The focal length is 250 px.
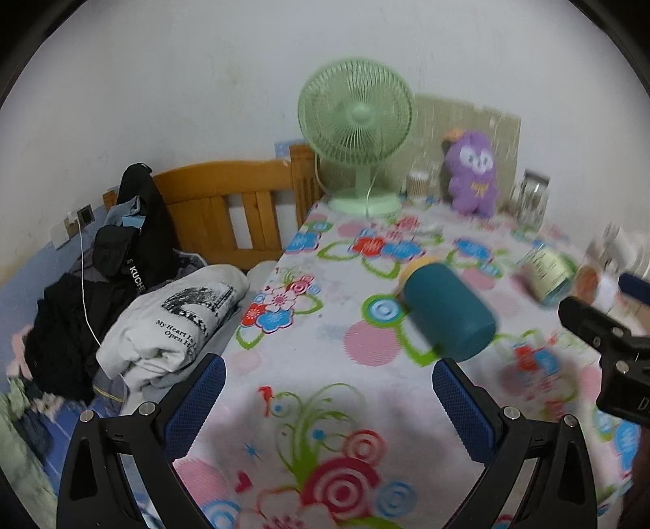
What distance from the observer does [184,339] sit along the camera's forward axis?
348 mm

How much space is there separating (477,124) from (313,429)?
0.734 m

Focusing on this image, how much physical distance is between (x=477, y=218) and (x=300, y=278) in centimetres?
46.0

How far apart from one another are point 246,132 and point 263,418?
2.293 feet

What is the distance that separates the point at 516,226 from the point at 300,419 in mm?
622

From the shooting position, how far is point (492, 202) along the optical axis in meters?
0.496

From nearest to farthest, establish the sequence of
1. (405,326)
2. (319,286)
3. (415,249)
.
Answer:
(405,326) < (319,286) < (415,249)

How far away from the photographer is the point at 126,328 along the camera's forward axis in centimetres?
33.7

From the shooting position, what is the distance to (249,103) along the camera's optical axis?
1.750 feet

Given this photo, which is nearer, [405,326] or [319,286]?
[405,326]

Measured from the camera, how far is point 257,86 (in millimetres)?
500

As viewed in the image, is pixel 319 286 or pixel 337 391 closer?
pixel 337 391

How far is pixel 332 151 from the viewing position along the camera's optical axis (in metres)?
0.420

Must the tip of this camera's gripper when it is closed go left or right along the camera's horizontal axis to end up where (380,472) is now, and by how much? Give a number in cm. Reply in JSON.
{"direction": "right", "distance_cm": 3.9}

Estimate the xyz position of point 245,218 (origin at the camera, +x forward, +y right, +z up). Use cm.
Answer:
(72.5, -25.0, 20.2)

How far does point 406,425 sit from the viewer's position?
0.170 m

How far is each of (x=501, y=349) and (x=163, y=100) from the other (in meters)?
1.037

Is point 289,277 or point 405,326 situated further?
point 289,277

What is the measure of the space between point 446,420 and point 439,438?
0.018m

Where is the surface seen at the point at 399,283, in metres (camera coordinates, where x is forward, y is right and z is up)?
(0.321, 0.096, 0.001)

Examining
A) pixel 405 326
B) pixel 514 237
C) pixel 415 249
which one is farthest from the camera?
pixel 514 237

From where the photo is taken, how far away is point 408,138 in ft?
1.330

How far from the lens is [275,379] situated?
0.215m

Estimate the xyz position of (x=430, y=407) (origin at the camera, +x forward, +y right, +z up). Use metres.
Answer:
(0.181, 0.088, -0.104)

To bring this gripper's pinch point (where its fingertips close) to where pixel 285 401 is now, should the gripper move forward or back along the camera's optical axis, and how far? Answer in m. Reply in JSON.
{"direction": "forward", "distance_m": 0.066}

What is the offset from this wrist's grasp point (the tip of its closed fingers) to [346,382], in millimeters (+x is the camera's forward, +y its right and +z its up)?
(79, 17, -52)

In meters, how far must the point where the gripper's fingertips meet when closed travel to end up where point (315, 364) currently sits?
0.106
